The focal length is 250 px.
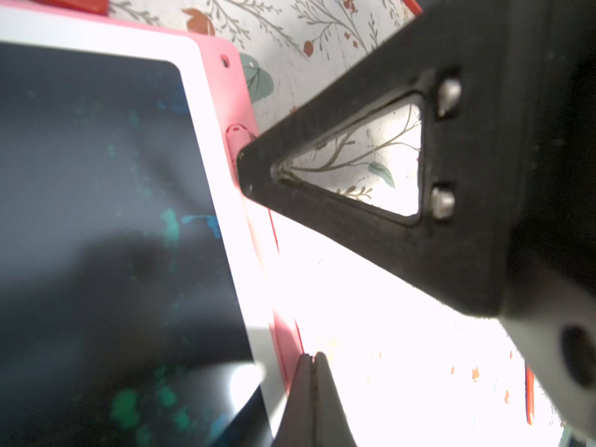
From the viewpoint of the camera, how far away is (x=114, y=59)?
0.08m

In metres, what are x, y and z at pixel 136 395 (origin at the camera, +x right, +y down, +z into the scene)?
(-0.045, 0.045, 0.073)

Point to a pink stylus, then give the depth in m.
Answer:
(235, 138), 0.098 m

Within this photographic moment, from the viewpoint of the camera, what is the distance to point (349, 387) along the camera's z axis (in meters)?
0.12

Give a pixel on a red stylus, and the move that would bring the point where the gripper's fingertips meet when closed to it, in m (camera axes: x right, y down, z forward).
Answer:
(530,395), offset (0.208, 0.098, 0.123)

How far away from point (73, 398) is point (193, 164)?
0.223 feet

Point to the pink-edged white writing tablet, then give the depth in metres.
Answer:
[70, 194], 0.072 metres

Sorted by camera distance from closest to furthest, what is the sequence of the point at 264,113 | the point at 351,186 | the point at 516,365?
the point at 264,113
the point at 351,186
the point at 516,365

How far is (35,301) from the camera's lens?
0.214 ft

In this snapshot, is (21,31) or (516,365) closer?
(21,31)

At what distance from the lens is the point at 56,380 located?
0.214ft

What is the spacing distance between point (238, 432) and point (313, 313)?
0.155 feet

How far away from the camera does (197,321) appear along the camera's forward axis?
0.08 meters

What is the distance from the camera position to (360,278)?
128 mm

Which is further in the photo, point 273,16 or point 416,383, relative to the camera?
point 416,383

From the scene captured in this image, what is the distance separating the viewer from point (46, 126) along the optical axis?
0.07m

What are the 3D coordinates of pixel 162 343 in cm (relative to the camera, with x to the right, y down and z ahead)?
(-4.0, 3.4, 7.8)

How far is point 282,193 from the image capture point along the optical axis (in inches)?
3.00

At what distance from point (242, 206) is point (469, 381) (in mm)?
196
